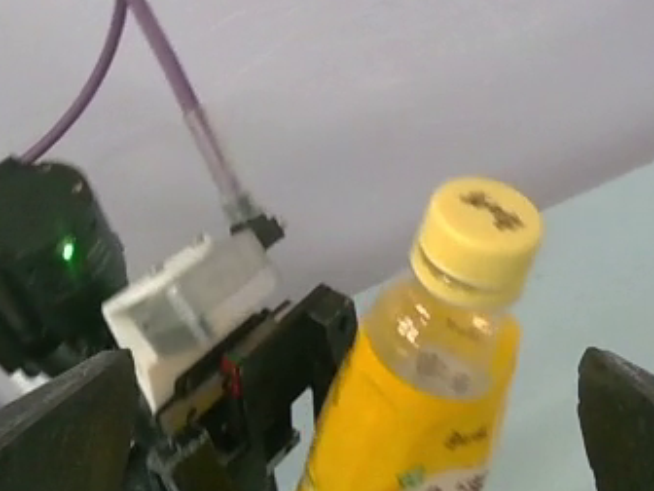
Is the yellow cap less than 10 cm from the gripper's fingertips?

yep

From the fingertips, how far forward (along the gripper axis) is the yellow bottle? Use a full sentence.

In the gripper's forward direction, the gap from the tips to the yellow bottle measures 2 cm.

